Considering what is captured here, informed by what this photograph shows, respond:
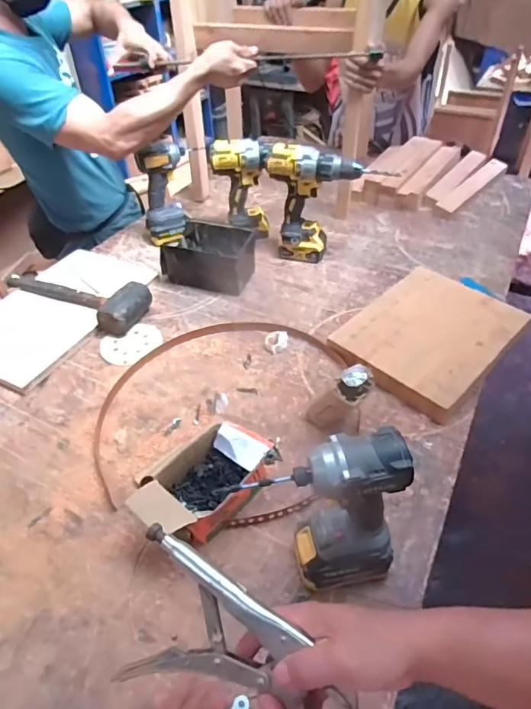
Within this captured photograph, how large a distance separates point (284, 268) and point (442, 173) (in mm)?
677

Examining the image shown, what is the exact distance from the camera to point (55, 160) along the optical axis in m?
1.125

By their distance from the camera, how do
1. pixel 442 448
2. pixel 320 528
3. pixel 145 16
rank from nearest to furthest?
pixel 320 528
pixel 442 448
pixel 145 16

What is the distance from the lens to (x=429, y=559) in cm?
63.2

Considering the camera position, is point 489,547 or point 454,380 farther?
point 489,547

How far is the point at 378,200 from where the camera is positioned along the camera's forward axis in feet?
4.498

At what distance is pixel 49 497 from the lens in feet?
2.330

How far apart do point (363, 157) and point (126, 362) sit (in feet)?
3.401

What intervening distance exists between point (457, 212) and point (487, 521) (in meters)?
0.990

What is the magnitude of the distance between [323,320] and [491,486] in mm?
1025

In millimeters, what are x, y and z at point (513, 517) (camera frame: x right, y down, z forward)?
(823, 540, 1572)

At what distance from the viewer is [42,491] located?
718mm

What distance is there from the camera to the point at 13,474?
74.2cm

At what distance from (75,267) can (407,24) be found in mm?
1161

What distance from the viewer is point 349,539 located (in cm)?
57.2

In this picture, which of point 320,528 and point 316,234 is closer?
point 320,528

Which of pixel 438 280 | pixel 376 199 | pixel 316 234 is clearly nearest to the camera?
pixel 438 280

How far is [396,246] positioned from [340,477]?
887 mm

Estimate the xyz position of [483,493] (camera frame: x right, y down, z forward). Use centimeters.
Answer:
(73.4, 46.6, 159.8)

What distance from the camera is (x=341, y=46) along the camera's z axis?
1087mm

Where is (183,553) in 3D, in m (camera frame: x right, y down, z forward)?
(-0.072, 0.175, 0.417)

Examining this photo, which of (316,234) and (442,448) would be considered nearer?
(442,448)

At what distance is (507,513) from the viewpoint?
1577 millimetres
